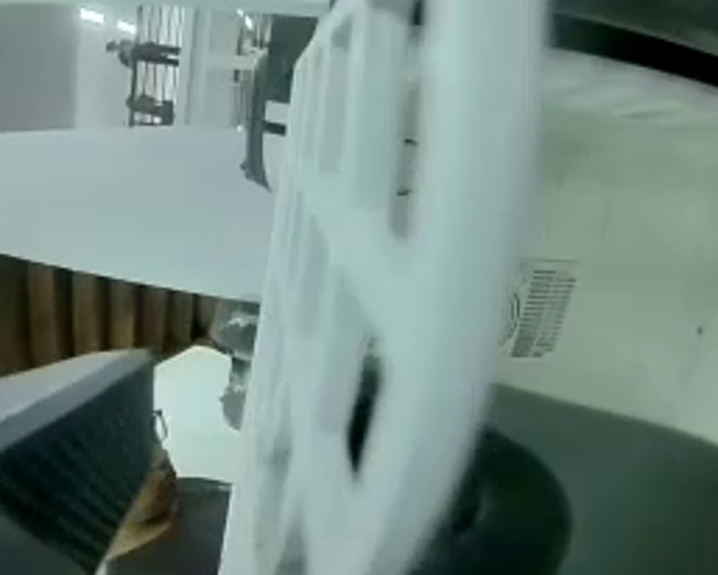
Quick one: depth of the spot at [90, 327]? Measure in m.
roughly 2.293 meters

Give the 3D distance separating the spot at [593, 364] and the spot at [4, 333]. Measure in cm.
roughly 252.7 centimeters

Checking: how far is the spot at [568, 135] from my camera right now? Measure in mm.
roughly 363 millimeters

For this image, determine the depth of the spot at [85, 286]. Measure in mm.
roughly 2177 millimeters

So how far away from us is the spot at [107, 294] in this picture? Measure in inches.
roughly 94.0 inches

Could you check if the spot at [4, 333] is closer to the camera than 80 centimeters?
no

